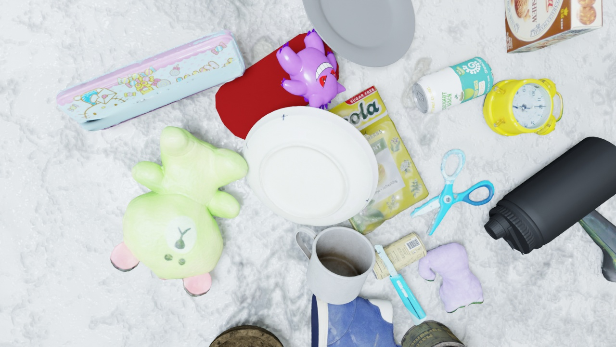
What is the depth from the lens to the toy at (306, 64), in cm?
55.5
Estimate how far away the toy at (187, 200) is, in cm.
57.5
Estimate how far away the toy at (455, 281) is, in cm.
65.1
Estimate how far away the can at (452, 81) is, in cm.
62.0
